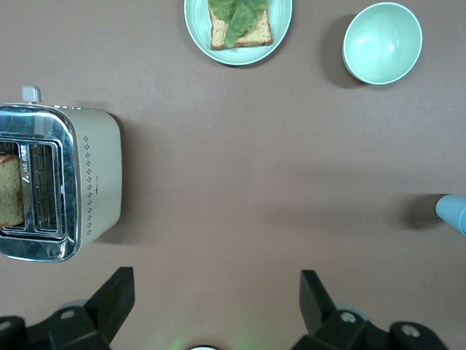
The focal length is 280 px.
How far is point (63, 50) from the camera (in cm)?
56.6
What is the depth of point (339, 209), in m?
0.61
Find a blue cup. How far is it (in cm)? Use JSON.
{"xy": [450, 208], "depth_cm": 54.9}
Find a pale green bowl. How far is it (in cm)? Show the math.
Position in the image: (382, 43)
Edges: (343, 43), (421, 43)
Span in the image = 421 − 343 = 78 px
True span ≈ 13.3 cm
Depth = focal length × true span / span in the image = 280 × 13.3 / 78 = 47.7 cm
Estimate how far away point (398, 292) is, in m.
0.64
